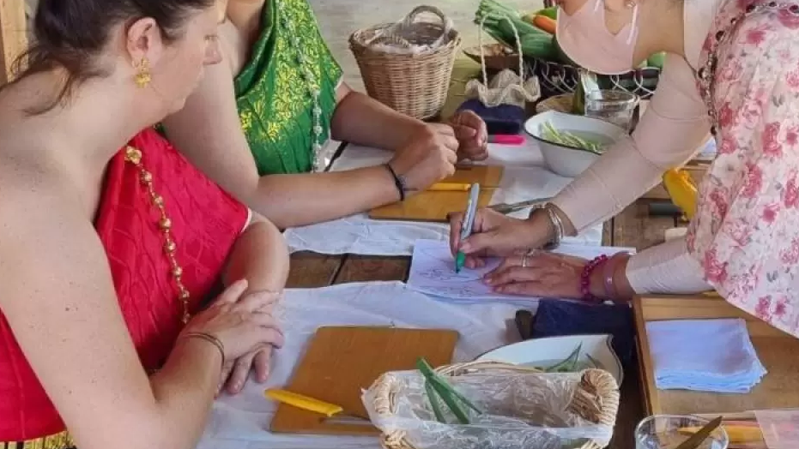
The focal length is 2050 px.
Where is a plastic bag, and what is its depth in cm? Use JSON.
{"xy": [500, 423], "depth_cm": 175.8}
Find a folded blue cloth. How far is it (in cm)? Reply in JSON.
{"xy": [704, 355], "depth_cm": 199.5}
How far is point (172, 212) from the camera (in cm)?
222.0
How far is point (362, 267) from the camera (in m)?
2.410
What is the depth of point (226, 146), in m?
2.543
